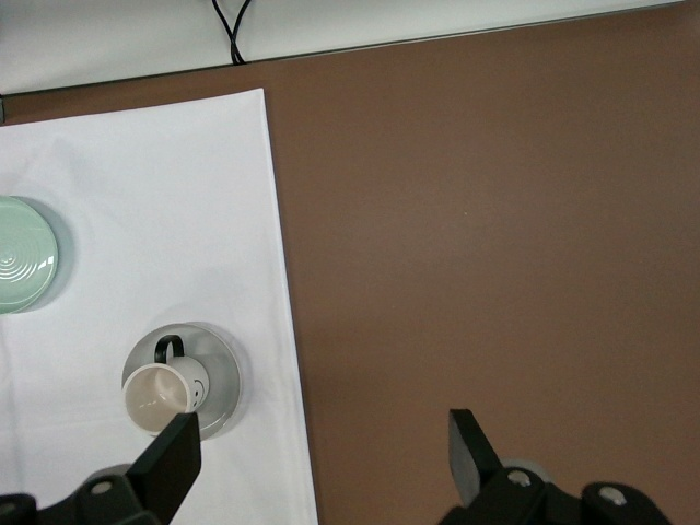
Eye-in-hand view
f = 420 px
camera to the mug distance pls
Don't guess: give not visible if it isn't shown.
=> Relative to the camera, the mug sits at a depth of 62.6 centimeters.
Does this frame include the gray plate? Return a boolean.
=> true
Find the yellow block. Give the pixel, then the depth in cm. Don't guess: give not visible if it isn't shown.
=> not visible
